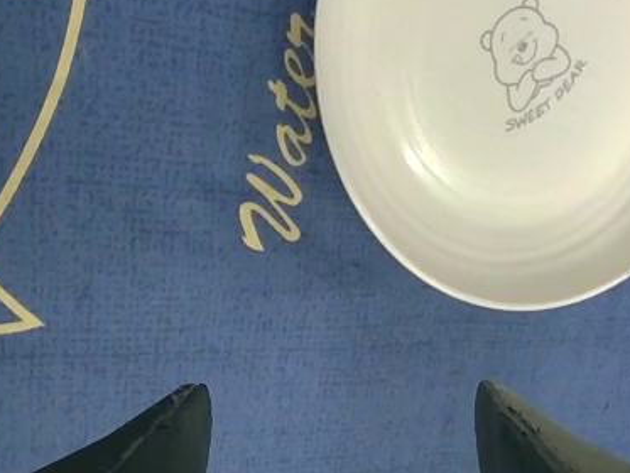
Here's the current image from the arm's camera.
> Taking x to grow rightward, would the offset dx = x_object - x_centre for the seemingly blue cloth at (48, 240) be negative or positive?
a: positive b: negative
b: negative
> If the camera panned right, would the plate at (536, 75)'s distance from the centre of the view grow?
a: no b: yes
a: no
